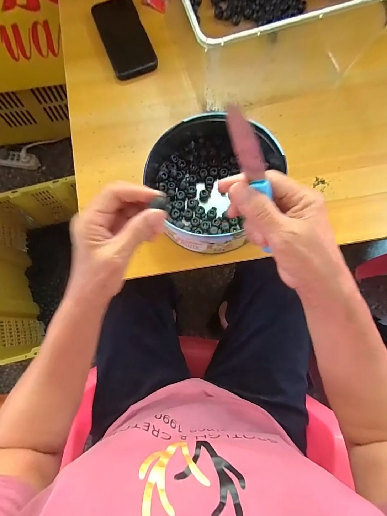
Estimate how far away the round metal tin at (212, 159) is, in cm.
40.3
